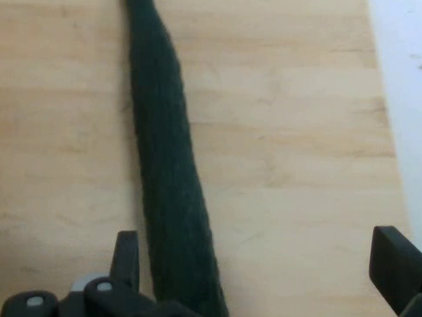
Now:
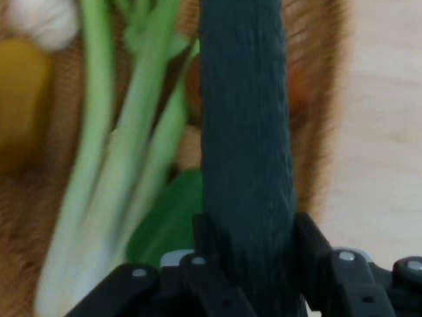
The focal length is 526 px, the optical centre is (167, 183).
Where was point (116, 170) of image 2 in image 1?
out of view
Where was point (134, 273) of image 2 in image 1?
on the gripper
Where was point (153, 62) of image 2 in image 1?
out of view
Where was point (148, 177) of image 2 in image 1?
out of view
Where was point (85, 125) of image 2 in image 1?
out of view
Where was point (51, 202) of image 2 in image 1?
out of view
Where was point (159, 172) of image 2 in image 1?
out of view
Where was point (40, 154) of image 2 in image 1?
out of view
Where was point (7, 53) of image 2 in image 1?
out of view
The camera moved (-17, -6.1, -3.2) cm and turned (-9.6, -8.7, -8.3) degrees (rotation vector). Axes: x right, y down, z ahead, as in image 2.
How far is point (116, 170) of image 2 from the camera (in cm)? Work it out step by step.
In image 1: out of view, so can't triangulate
Estimated depth: about 36.4 cm
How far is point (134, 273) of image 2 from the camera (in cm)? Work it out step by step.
In image 1: it moves with the camera, so can't triangulate
Estimated depth: about 14.6 cm
